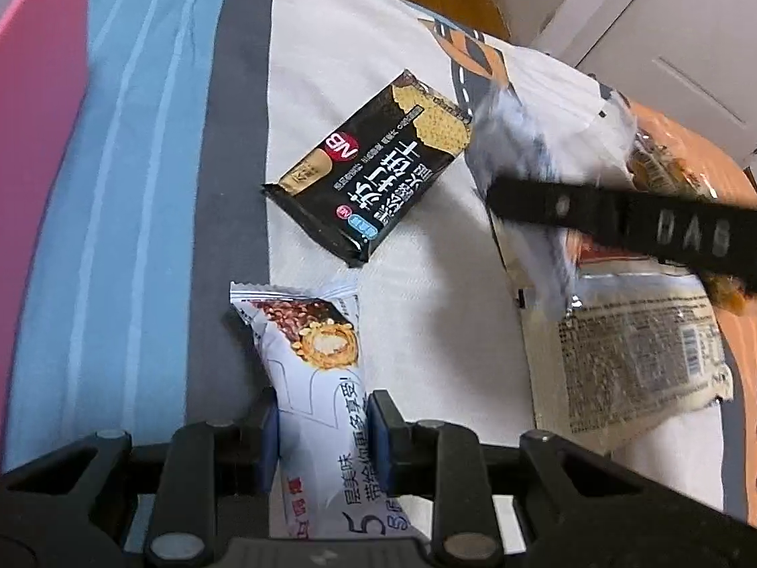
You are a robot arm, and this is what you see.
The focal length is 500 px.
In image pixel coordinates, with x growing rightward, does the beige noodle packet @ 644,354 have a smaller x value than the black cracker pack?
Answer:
no
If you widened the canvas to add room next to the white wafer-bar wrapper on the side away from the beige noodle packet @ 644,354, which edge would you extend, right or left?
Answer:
left
